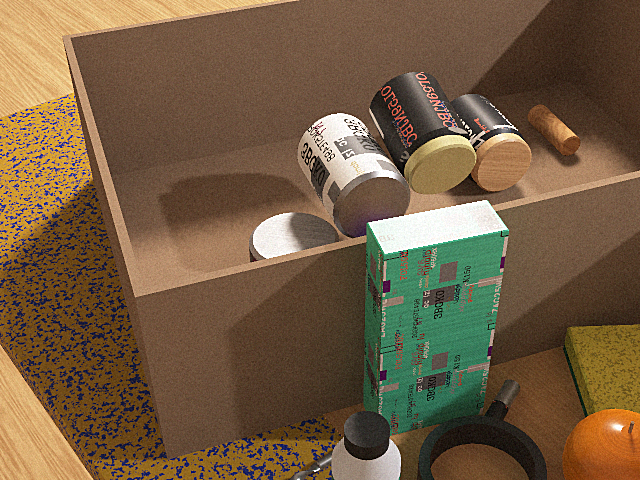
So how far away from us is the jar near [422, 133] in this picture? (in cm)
78.4 centimeters
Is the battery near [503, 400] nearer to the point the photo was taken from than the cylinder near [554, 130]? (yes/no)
Yes
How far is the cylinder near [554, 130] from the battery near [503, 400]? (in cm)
39.7 centimeters
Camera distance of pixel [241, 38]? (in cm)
93.7 centimeters
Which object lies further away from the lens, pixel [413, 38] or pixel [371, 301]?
Pixel [413, 38]
